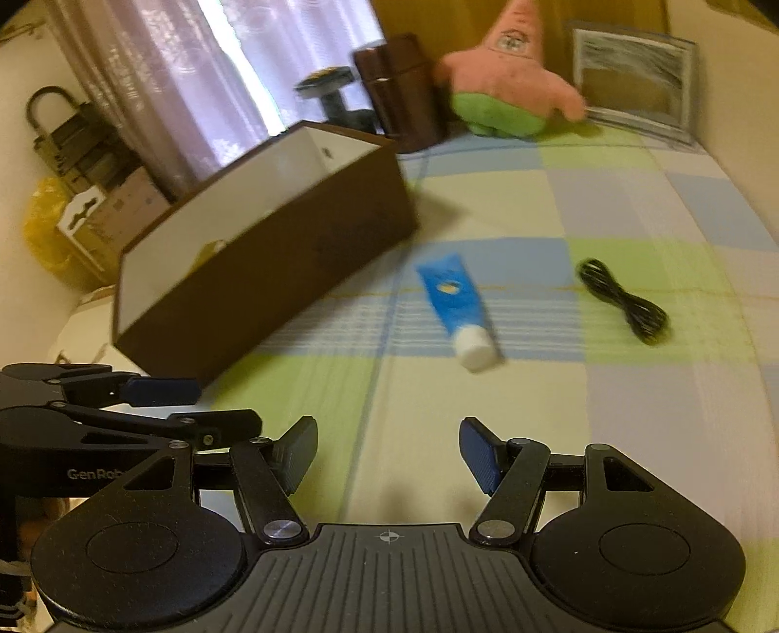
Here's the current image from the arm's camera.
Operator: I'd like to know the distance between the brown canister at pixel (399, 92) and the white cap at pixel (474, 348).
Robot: 0.426 meters
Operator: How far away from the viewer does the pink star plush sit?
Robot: 0.392 meters
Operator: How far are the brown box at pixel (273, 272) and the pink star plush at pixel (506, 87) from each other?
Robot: 0.392 meters
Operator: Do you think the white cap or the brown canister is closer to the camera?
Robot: the white cap
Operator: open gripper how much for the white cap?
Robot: 0.030 meters
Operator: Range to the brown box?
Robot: 0.334 meters
